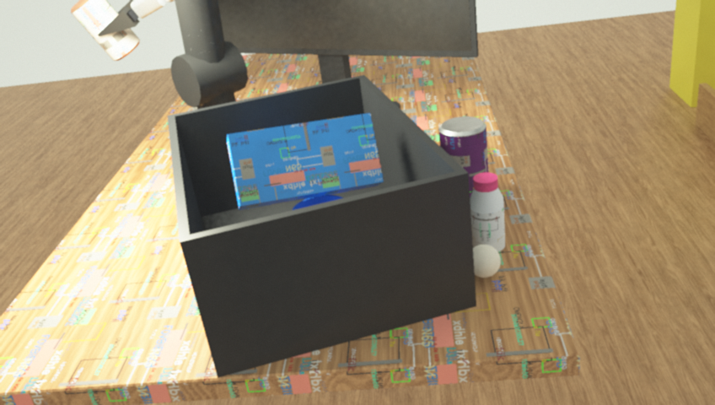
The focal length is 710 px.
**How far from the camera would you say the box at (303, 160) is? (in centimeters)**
87.6

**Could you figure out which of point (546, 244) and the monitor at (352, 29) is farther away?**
point (546, 244)

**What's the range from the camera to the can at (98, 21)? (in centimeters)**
132.6

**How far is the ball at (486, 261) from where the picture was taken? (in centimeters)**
84.1

